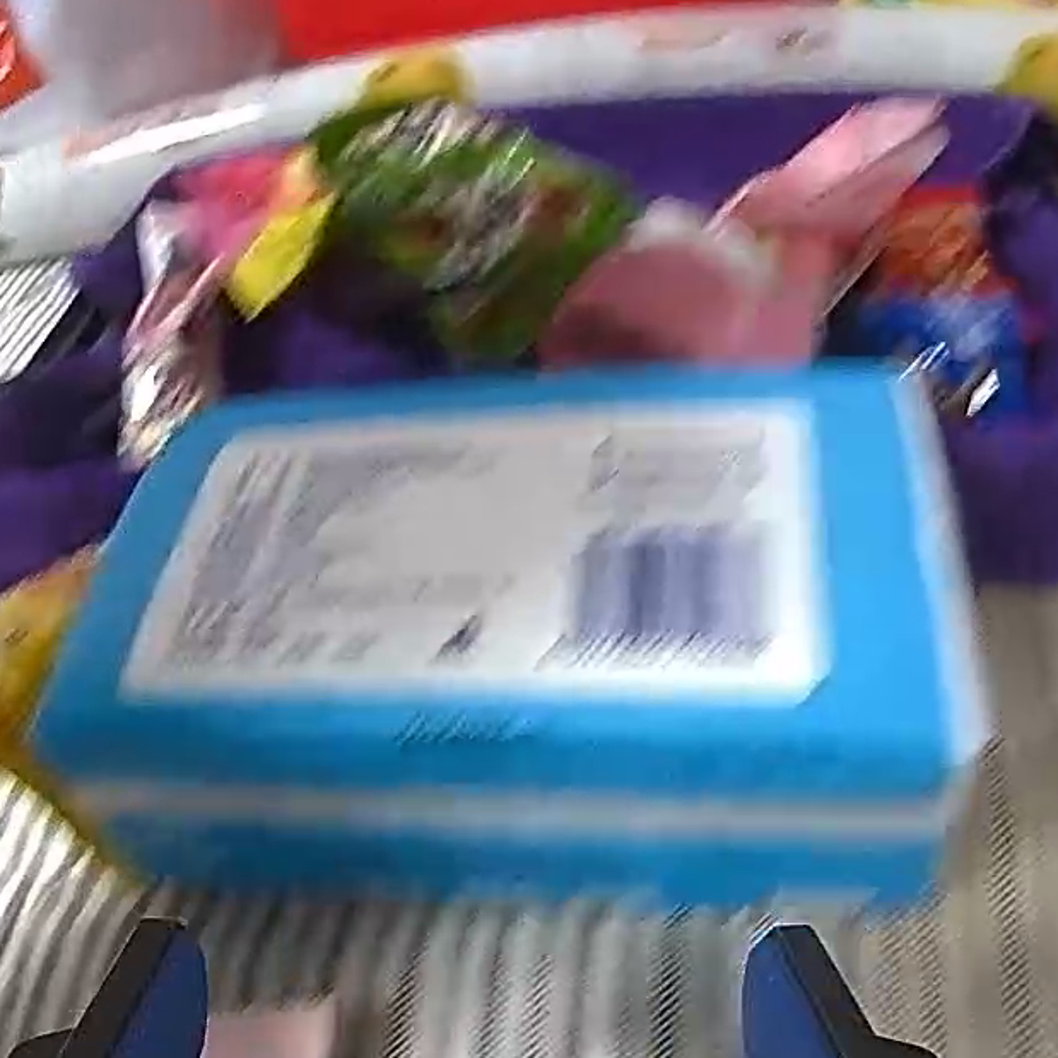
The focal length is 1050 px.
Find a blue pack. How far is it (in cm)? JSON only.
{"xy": [648, 638], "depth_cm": 15.6}
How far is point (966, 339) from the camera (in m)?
0.24
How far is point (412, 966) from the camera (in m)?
0.19
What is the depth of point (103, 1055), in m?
0.09
